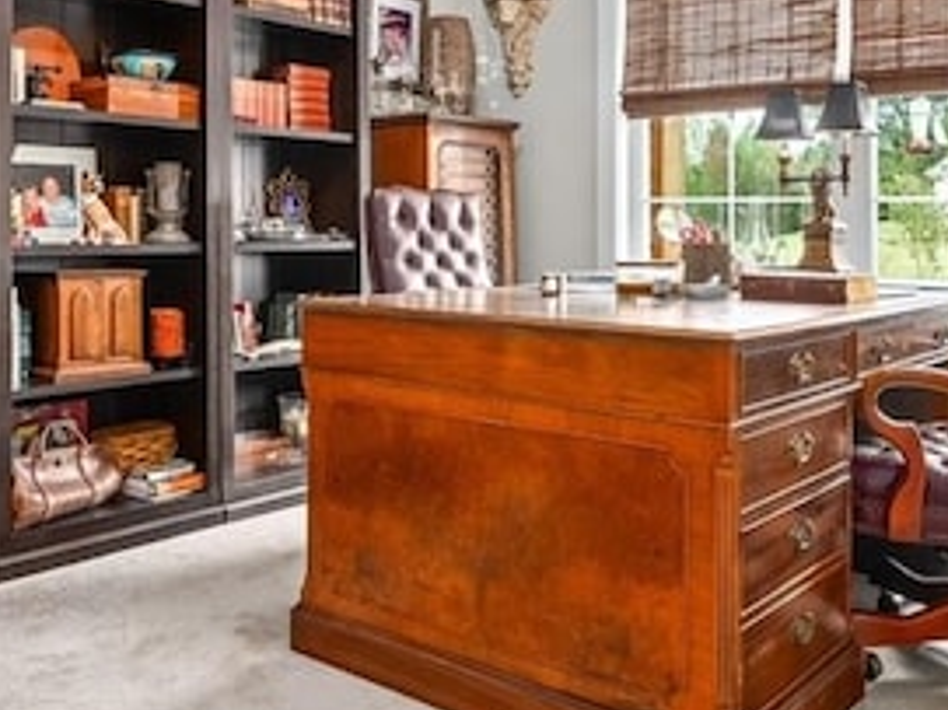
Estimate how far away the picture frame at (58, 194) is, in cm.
350.0
